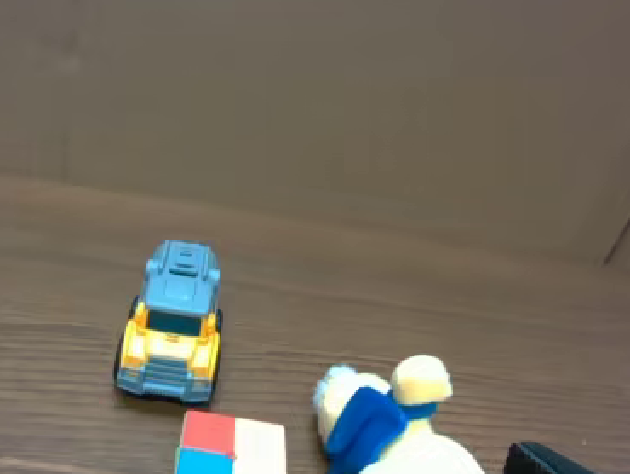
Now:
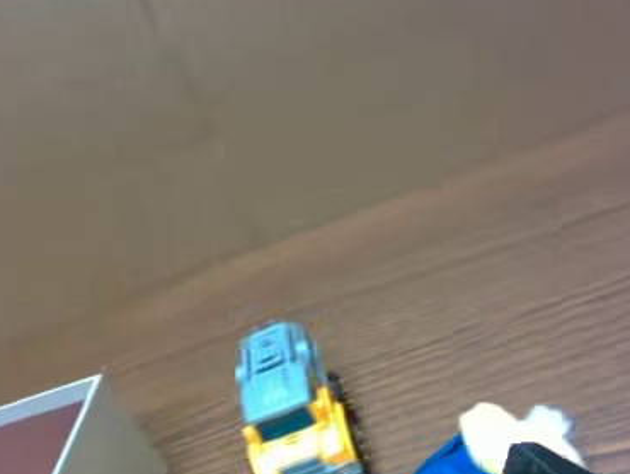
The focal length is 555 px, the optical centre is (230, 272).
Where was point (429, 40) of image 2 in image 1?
[445, 103]
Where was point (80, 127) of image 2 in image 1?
[90, 99]
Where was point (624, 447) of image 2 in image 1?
out of view
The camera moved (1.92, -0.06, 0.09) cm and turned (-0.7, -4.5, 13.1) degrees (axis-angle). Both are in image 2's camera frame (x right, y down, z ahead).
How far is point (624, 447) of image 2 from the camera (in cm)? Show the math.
In image 1: out of view, so can't triangulate
Depth: about 25.7 cm
